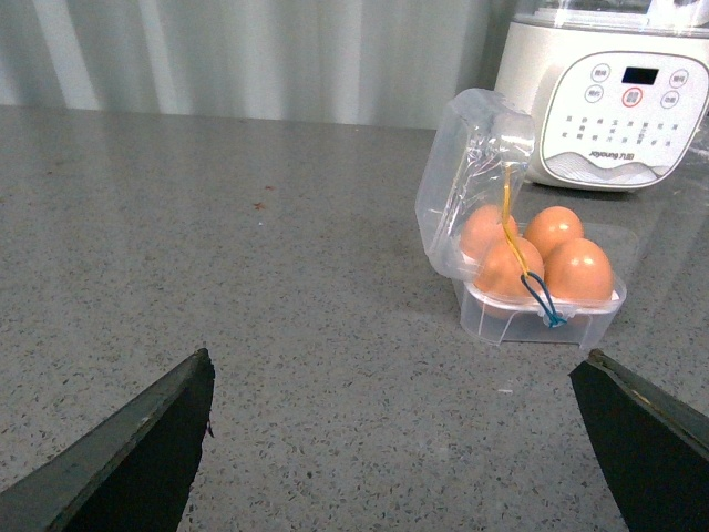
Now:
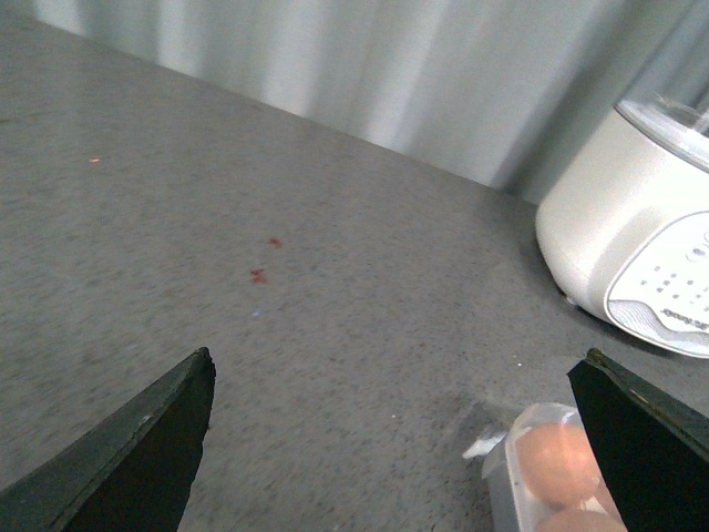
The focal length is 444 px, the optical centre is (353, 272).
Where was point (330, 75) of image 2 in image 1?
[293, 79]
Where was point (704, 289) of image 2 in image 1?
[613, 123]
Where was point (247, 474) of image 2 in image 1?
[264, 289]
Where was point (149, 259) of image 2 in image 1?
[178, 210]
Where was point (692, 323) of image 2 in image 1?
[619, 156]
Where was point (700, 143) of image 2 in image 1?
[569, 14]
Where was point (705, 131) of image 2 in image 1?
[568, 6]
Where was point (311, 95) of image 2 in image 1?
[283, 100]
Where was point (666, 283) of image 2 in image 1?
[582, 128]
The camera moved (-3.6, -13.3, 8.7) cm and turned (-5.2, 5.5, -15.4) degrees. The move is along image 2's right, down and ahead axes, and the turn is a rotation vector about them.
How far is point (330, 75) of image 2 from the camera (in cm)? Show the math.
In image 1: (293, 79)
Lens distortion: small
With the camera's turn undone = (293, 79) rotated by (5.2, -5.5, 15.4) degrees = (308, 11)
Disparity in y = 11 - 75 = -64 px
Pixels from centre = 11 - 272 = -261 px
Depth = (focal length * move down - pixels from centre * move ahead) / disparity = (444 * (-13.3) - (-261) * 8.7) / (-64) = (-5905.2 - (-2270.7)) / (-64) = -3634.5 / (-64) = 56.8 cm
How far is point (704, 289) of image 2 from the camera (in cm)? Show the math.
In image 1: (613, 123)
Lens distortion: small
With the camera's turn undone = (613, 123) rotated by (5.2, -5.5, 15.4) degrees = (599, 155)
Disparity in y = 155 - 289 = -134 px
Pixels from centre = 155 - 272 = -117 px
Depth = (focal length * move down - pixels from centre * move ahead) / disparity = (444 * (-13.3) - (-117) * 8.7) / (-134) = (-5905.2 - (-1017.9)) / (-134) = -4887.3 / (-134) = 36.5 cm
